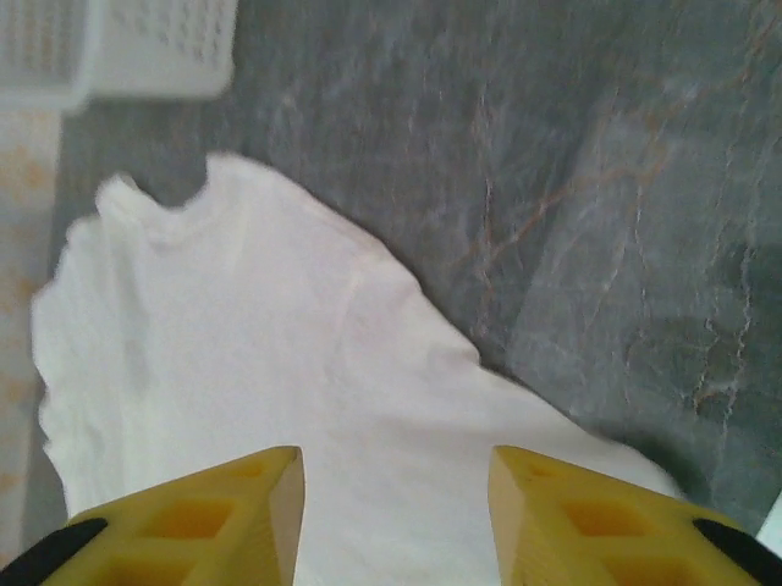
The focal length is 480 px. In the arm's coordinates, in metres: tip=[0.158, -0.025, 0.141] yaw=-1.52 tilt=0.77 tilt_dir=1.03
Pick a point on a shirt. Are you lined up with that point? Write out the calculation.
Shirt: pixel (244, 330)
Spot straight below the gripper: (596, 362)
Offset right in the image ≈ -0.235 m
Offset up in the image ≈ -0.007 m (as if seen from straight overhead; perspective puts the point's pixel above the landing spot)
Image right, in the arm's axes = (cos(yaw), sin(yaw)) = (cos(-1.52), sin(-1.52)) = (0.051, -0.999)
Image up, in the arm's axes = (-sin(yaw), cos(yaw)) = (0.999, 0.051)
Move = offset right × image right + offset up × image up = -0.235 × (0.051, -0.999) + (-0.007) × (0.999, 0.051) = (-0.019, 0.234) m
Target = tip + move = (0.158, -0.025) + (-0.019, 0.234) = (0.139, 0.209) m
Distance to move = √((-0.019)² + 0.234²) = 0.235 m
Lined up (within 0.02 m)? 0.235 ≥ 0.02, so no
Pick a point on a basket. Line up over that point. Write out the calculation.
Basket: pixel (122, 42)
Spot straight below the gripper: (596, 362)
Offset right in the image ≈ -0.224 m
Offset up in the image ≈ 0.160 m
Image right, in the arm's axes = (cos(yaw), sin(yaw)) = (cos(-1.52), sin(-1.52)) = (0.051, -0.999)
Image up, in the arm's axes = (-sin(yaw), cos(yaw)) = (0.999, 0.051)
Move = offset right × image right + offset up × image up = -0.224 × (0.051, -0.999) + 0.160 × (0.999, 0.051) = (0.148, 0.232) m
Target = tip + move = (0.158, -0.025) + (0.148, 0.232) = (0.306, 0.207) m
Distance to move = √(0.148² + 0.232²) = 0.275 m
Lined up to begin with (within 0.02 m)? 0.275 ≥ 0.02, so no
